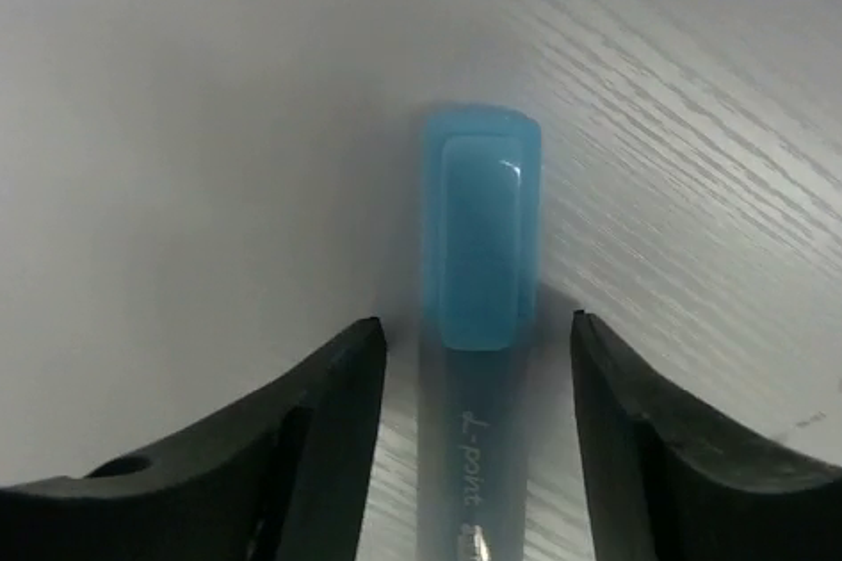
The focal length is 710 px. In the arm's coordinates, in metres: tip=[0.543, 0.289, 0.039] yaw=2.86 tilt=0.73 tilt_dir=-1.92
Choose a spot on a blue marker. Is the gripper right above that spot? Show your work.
Blue marker: at (479, 225)
Where the gripper would land: (477, 329)
Gap right in the picture ≈ 0.000 m
Gap up in the picture ≈ 0.024 m
Picture right, in the arm's axes = (cos(yaw), sin(yaw)) = (cos(2.86), sin(2.86)) = (-0.961, 0.278)
Picture up, in the arm's axes = (-sin(yaw), cos(yaw)) = (-0.278, -0.961)
Move = gap right · picture right + gap up · picture up = 0.000 · (-0.961, 0.278) + 0.024 · (-0.278, -0.961) = (-0.007, -0.023) m
Target = tip + move = (0.543, 0.289) + (-0.007, -0.023) = (0.536, 0.266) m
Distance to move = √((-0.007)² + (-0.023)²) = 0.024 m
Lined up (within 0.02 m)? 0.024 ≥ 0.02, so no
